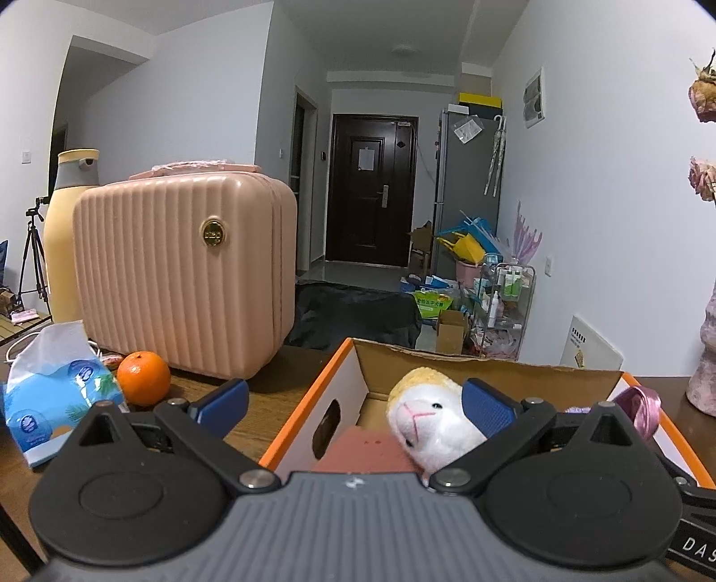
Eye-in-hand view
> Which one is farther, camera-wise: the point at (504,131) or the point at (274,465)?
the point at (504,131)
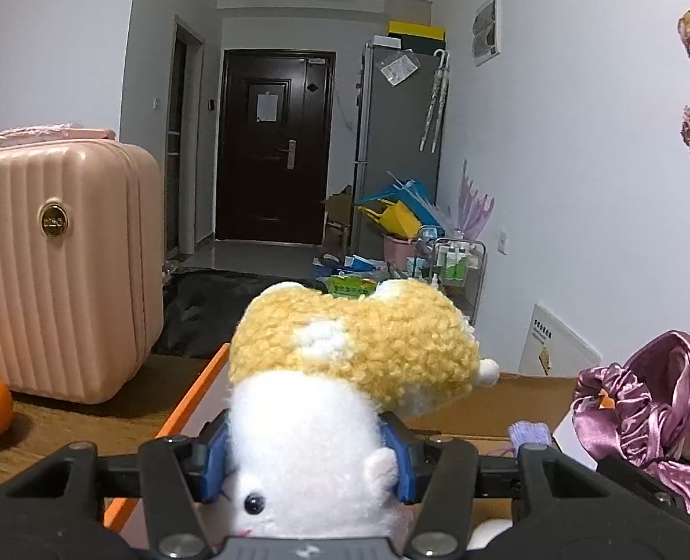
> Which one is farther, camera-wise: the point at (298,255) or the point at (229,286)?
the point at (298,255)
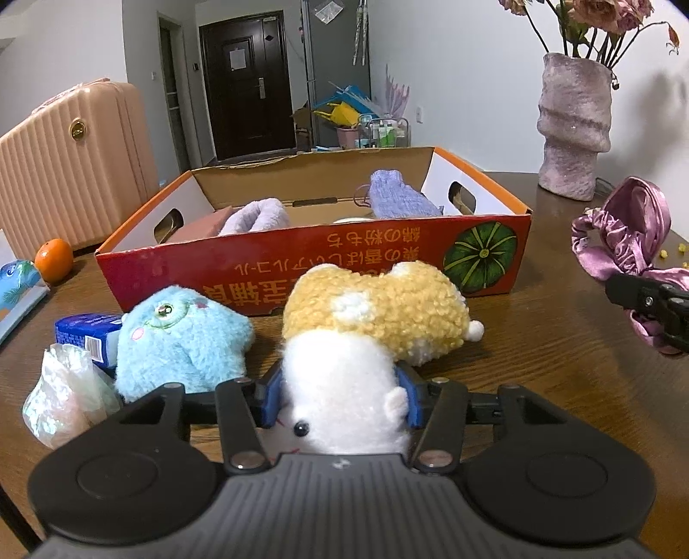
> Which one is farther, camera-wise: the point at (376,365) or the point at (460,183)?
the point at (460,183)
